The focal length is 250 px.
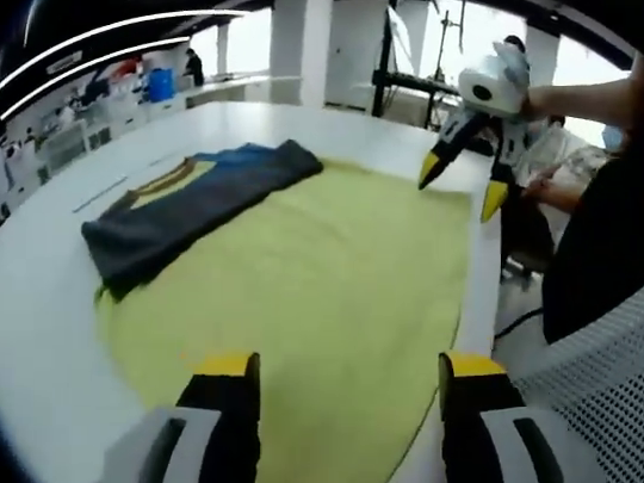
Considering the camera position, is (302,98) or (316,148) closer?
(316,148)

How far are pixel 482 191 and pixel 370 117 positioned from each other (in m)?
0.455

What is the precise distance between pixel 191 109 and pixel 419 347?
3.858 feet

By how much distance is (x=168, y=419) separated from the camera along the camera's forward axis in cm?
5.3

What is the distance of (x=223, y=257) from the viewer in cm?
20.2

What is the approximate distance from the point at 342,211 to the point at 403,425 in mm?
201

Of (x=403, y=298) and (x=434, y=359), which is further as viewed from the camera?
(x=403, y=298)

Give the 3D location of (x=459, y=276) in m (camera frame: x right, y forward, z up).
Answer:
(0.114, 0.188, -0.029)

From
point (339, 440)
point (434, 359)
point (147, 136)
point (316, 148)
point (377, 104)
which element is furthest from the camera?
point (377, 104)

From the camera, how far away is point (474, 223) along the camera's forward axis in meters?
0.250

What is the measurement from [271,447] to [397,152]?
449 mm

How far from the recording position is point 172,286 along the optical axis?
173mm

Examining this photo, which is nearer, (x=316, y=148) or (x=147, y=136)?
(x=316, y=148)

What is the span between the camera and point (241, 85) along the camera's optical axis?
2461mm

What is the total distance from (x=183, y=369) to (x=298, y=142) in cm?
41.0

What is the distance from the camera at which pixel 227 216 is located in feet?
0.806

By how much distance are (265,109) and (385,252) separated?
2.417 feet

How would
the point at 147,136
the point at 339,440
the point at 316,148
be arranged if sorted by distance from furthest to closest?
the point at 147,136 → the point at 316,148 → the point at 339,440

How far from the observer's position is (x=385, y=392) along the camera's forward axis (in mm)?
119

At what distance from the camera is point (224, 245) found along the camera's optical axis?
0.213m

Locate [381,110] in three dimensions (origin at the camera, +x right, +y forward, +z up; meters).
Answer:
(0.210, 0.840, 0.494)

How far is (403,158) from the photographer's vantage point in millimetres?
397

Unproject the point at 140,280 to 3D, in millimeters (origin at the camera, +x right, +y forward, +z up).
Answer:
(-158, 175, -32)
